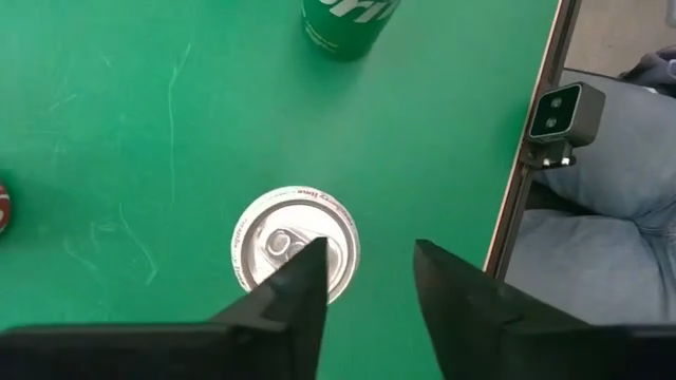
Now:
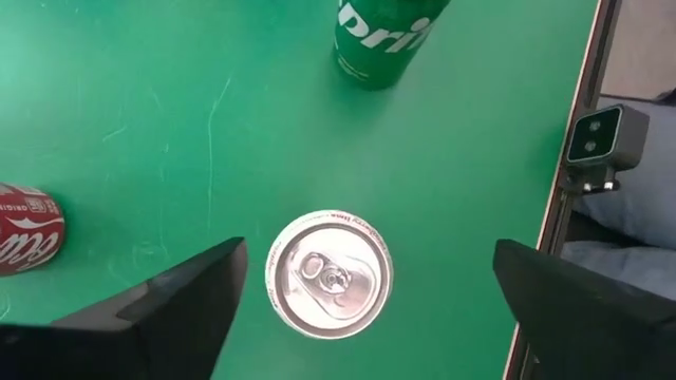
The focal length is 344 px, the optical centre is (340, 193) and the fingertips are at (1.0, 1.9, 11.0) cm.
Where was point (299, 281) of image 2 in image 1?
[266, 258]
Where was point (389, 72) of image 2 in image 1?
[358, 43]
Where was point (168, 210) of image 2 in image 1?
[127, 185]
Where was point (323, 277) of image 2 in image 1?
[290, 253]
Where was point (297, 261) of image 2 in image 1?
[263, 237]
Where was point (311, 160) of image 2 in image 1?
[278, 134]
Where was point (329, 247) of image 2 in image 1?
[295, 223]
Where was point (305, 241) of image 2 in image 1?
[272, 217]
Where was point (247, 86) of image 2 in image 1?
[211, 52]
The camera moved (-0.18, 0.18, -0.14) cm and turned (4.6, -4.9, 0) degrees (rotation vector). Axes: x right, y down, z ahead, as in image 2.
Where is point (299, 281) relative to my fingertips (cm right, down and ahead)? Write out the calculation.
Same point in image 1: (266, 258)
Lens distortion: small
With the camera's turn undone = (266, 258) rotated by (-4.6, 4.9, 0) degrees = (295, 286)
Shift in y = 286 - 281 = 5 px, too small to triangulate
Depth ≈ 15.3 cm
Right of the camera = (x - centre x) · depth / focal length = (299 - 340) · 15.3 / 344 = -1.8 cm
Down from the camera = (y - centre y) · depth / focal length = (281 - 193) · 15.3 / 344 = 3.9 cm
From the fingertips = (right, down, depth) - fingertips = (-1.8, 3.9, 15.3) - (1.0, 1.9, 11.0) = (-2.8, 2.0, 4.3) cm
If I closed now, would that point be between the fingertips? no
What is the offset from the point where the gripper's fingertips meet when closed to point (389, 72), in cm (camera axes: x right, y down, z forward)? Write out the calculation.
Same point in image 1: (358, 43)
Lens distortion: small
With the camera's turn undone = (358, 43) rotated by (-4.6, 4.9, 0) degrees = (387, 74)
Shift in x = 387 - 389 = -2 px, too small to triangulate
Depth ≈ 25.9 cm
Right of the camera = (x - centre x) · depth / focal length = (389 - 340) · 25.9 / 344 = 3.7 cm
Down from the camera = (y - centre y) · depth / focal length = (72 - 193) · 25.9 / 344 = -9.1 cm
From the fingertips = (right, down, depth) - fingertips = (3.7, -9.1, 25.9) - (1.0, 1.9, 11.0) = (2.7, -11.0, 14.9) cm
If I closed now, would that point be between the fingertips? no
